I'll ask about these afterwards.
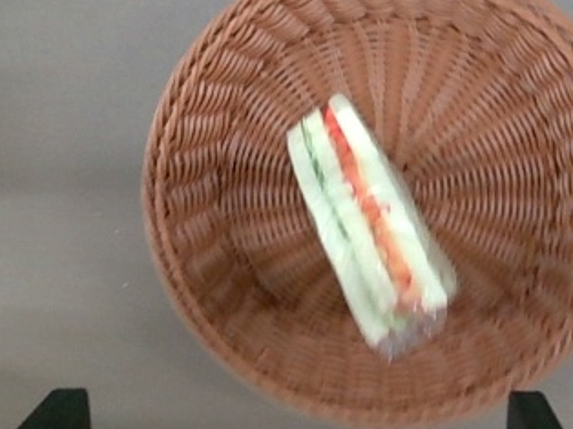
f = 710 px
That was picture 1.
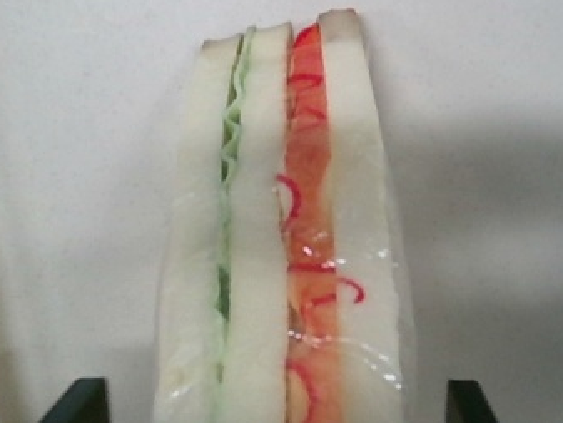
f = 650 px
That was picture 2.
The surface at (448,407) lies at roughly 14.1 centimetres from the camera.
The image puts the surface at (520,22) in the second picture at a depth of 18.0 centimetres.
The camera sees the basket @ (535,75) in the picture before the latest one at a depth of 41.6 centimetres.
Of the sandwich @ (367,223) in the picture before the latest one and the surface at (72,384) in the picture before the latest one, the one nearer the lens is the sandwich @ (367,223) in the picture before the latest one.
